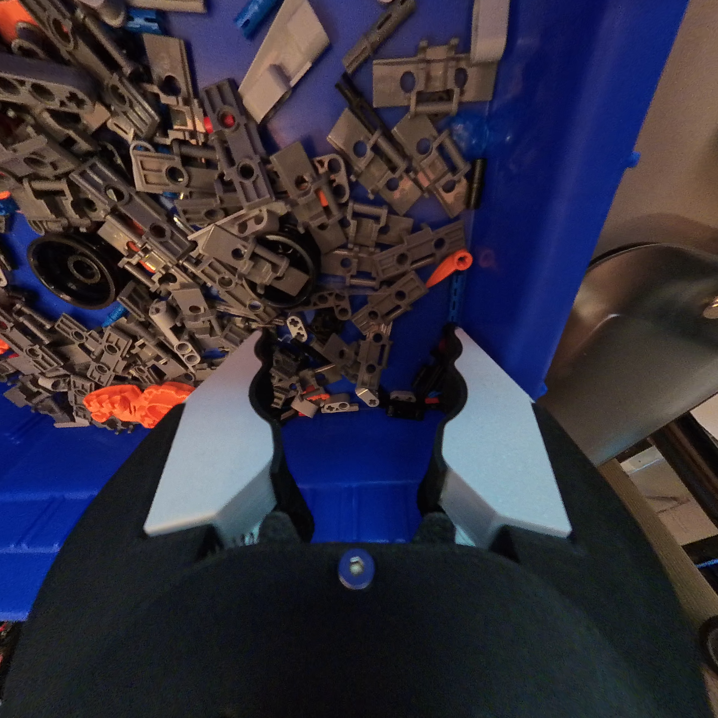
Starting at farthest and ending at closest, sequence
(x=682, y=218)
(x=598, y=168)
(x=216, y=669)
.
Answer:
(x=682, y=218)
(x=598, y=168)
(x=216, y=669)

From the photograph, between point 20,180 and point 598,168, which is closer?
point 598,168

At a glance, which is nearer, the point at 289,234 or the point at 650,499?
the point at 289,234

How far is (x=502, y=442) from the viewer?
0.076 metres

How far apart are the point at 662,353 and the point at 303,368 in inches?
6.74

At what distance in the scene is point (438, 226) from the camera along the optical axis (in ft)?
0.404

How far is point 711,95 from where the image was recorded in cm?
9.9

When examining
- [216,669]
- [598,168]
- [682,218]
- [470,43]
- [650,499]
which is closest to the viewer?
[216,669]

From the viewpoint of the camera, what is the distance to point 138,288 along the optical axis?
131 mm

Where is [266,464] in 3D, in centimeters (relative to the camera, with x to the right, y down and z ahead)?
(-2.2, 2.5, 7.0)

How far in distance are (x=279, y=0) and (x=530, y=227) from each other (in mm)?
97

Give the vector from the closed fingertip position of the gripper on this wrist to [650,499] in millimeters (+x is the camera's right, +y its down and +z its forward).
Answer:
(1567, 771, 1466)

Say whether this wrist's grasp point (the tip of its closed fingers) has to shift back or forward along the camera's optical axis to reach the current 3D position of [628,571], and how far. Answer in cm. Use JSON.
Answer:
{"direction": "back", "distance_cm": 10.0}

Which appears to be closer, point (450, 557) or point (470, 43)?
point (450, 557)

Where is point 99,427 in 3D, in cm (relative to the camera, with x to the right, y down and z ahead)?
(-17.0, 4.5, 19.8)

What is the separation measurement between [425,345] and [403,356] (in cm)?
1.3

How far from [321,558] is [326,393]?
12.9 centimetres

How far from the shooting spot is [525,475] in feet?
0.223

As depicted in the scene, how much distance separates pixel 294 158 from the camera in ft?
0.327

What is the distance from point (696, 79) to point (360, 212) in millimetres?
115

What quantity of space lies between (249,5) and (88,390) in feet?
0.611

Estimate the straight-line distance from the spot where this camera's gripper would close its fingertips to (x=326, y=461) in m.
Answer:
0.076

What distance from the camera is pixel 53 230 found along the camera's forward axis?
119 mm

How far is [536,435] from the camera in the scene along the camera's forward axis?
3.06 inches

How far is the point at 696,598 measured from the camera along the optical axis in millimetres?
284

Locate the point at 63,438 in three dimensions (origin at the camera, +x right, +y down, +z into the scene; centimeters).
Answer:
(-19.0, 5.1, 19.4)

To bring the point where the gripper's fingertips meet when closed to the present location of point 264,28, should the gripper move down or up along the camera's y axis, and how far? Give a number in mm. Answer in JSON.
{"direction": "up", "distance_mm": 83}
